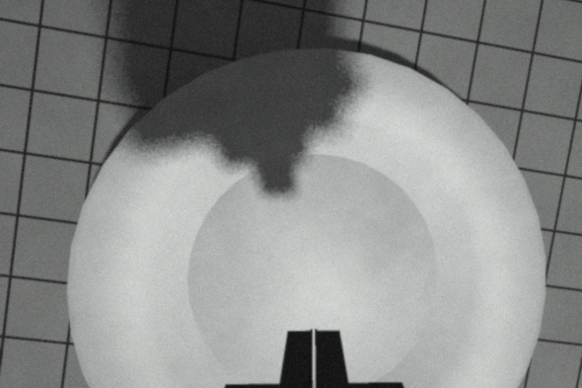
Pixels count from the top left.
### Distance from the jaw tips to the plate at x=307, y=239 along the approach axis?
Approx. 90 mm

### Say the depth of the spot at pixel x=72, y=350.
Approx. 194 mm

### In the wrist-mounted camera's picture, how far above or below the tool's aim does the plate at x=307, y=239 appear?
Up by 18 mm

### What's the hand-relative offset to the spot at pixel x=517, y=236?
Right by 107 mm, up by 20 mm, forward by 82 mm

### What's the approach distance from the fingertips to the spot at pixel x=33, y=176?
Approx. 83 mm

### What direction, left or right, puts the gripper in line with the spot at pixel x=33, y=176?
Left

